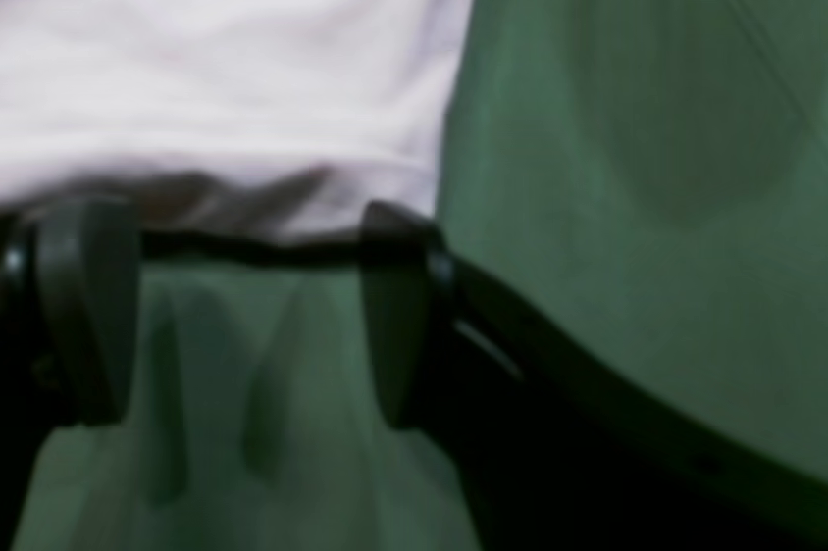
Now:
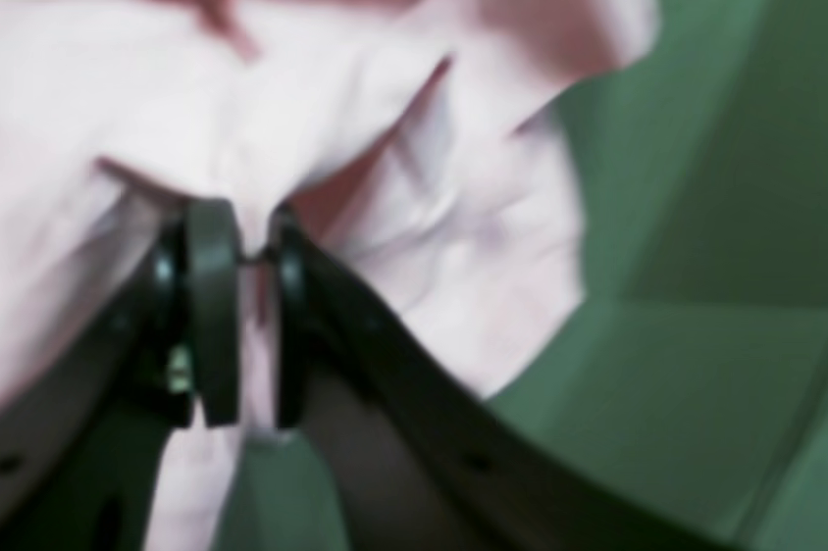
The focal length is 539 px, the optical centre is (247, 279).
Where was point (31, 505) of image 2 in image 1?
on the gripper
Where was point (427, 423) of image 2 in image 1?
on the gripper
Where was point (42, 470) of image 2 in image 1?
on the gripper
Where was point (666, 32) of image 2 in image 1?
out of view
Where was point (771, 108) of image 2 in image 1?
out of view
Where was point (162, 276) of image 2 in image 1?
on the gripper
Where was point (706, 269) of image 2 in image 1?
out of view
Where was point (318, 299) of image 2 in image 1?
on the gripper
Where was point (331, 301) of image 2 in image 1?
on the gripper
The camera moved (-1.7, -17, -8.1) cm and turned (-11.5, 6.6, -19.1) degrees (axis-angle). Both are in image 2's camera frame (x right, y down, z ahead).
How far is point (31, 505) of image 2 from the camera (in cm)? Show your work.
Match in image 1: it moves with the camera, so can't triangulate
Depth by eye ≈ 5.4 cm
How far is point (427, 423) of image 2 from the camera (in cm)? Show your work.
Match in image 1: it moves with the camera, so can't triangulate
Depth by eye ≈ 6.2 cm
